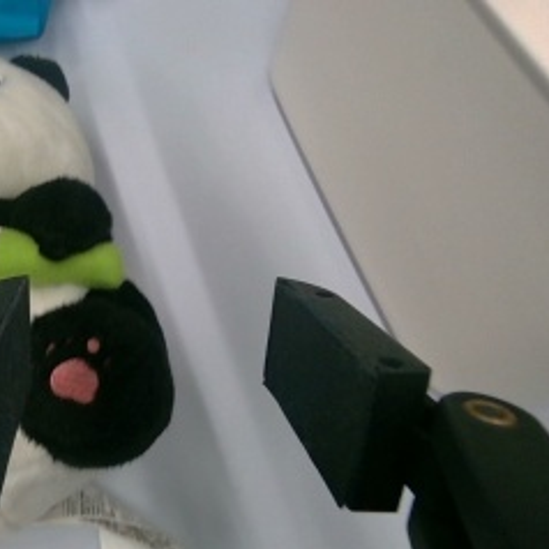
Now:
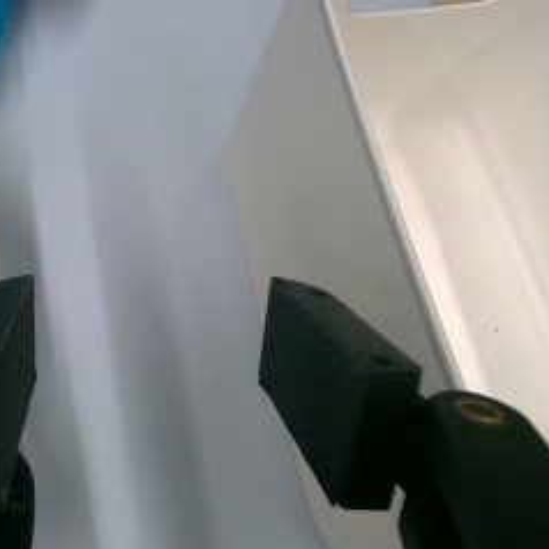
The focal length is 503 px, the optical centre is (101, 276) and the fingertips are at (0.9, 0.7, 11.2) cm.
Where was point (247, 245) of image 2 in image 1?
[311, 162]
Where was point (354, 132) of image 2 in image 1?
out of view
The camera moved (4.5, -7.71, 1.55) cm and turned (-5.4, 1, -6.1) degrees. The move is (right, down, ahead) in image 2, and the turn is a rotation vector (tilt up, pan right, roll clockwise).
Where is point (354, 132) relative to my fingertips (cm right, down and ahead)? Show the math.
Match in image 1: out of view, so can't triangulate
Depth ≈ 15.6 cm
Right of the camera = (x − centre x) × depth / focal length = (354 − 101) × 15.6 / 503 = 7.8 cm
Down from the camera = (y − centre y) × depth / focal length = (132 − 276) × 15.6 / 503 = -4.5 cm
Offset = (right, down, depth) − fingertips = (7.8, -4.5, 15.6) − (0.9, 0.7, 11.2) = (6.9, -5.2, 4.4) cm
Between the fingers? no
